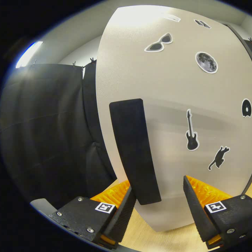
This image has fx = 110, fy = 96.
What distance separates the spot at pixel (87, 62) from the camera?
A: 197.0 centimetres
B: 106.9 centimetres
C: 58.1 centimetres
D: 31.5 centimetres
B
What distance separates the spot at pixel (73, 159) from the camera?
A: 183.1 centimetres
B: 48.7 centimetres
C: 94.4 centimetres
C
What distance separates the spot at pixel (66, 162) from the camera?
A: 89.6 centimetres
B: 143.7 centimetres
A
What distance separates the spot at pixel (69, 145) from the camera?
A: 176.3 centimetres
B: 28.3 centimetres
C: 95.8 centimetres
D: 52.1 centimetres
C
